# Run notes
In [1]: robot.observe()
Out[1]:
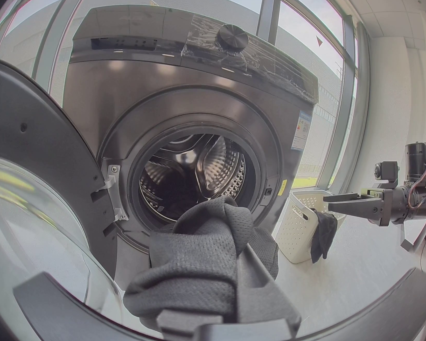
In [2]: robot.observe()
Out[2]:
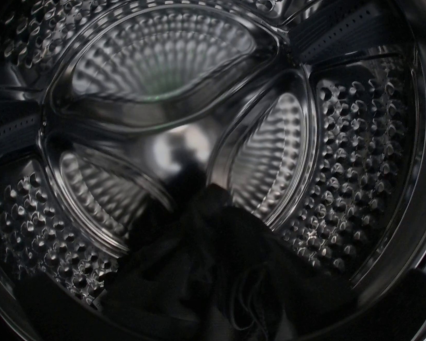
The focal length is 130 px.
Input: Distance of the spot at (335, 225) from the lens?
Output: Close to 159 mm.
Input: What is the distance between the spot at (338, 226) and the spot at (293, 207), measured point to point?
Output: About 100 mm apart.
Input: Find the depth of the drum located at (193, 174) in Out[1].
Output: About 590 mm.
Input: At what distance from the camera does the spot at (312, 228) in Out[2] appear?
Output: Estimated at 199 mm.
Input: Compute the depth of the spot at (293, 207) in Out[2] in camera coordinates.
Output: 246 mm.
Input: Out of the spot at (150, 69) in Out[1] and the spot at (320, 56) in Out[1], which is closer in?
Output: Going with the spot at (150, 69) in Out[1].
